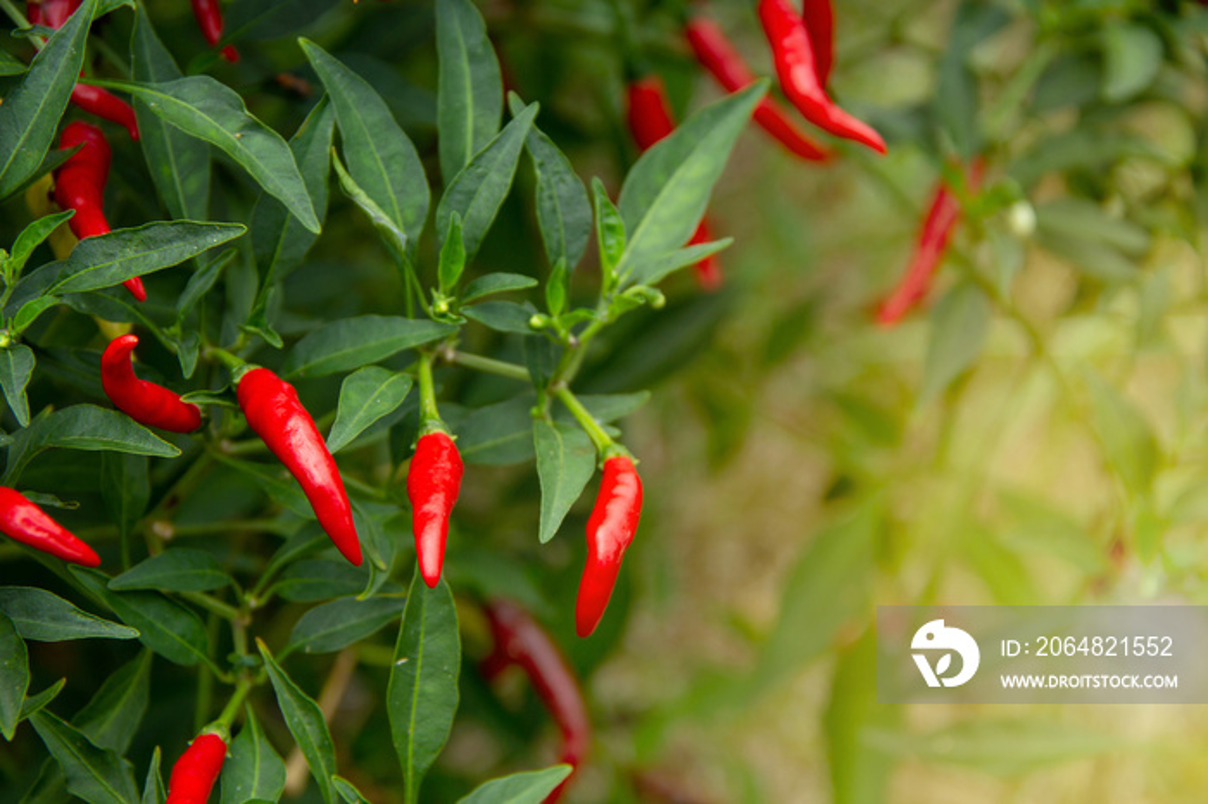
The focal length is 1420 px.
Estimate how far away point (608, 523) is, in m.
0.309
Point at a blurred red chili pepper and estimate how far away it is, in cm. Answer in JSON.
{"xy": [651, 133], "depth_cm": 42.7}
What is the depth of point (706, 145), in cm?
34.4
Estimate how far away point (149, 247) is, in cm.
29.8
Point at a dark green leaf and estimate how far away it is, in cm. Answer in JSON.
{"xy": [375, 145], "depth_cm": 31.9}
